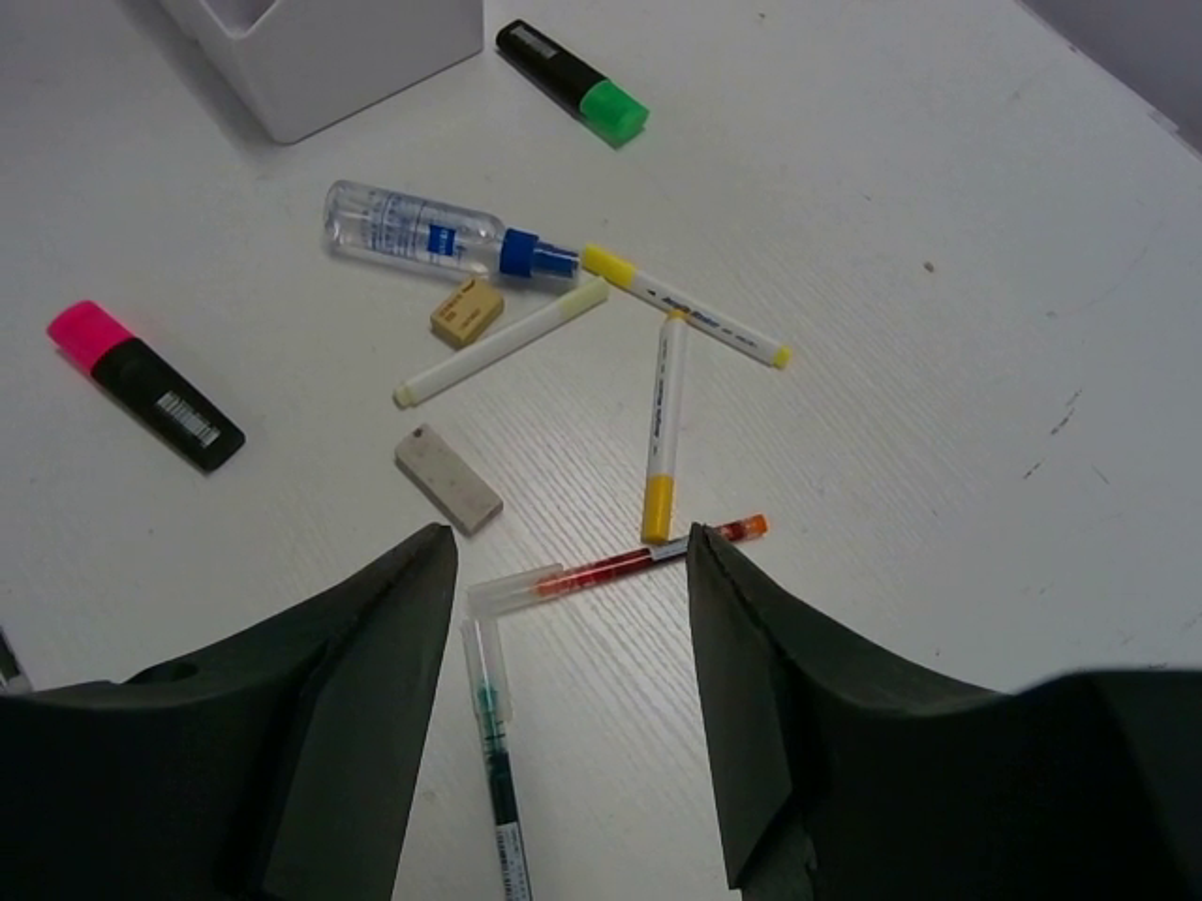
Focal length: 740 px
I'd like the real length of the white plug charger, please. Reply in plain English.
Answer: I don't see any white plug charger in this image.
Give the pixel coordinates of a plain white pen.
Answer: <500, 346>
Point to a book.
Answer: No book in view, so I can't say.
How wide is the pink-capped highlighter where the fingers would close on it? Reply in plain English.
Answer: In reality, the pink-capped highlighter is 28 millimetres wide.
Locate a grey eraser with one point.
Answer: <447, 477>
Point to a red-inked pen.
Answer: <620, 564>
